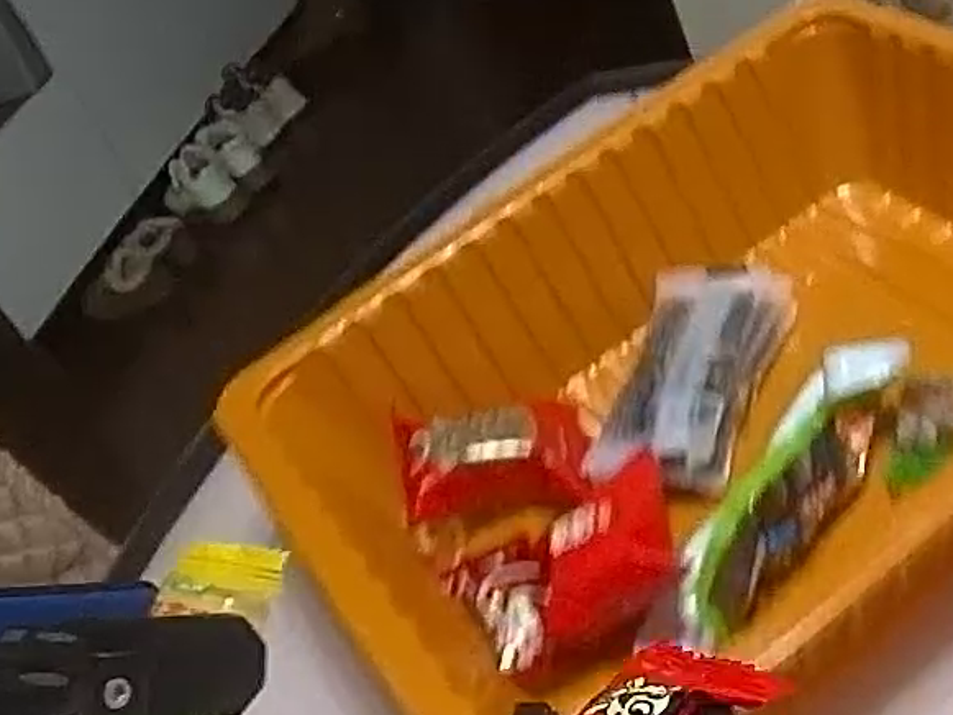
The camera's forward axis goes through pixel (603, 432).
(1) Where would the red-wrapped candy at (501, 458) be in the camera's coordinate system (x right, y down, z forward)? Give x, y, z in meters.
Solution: (-0.036, 0.005, 0.374)
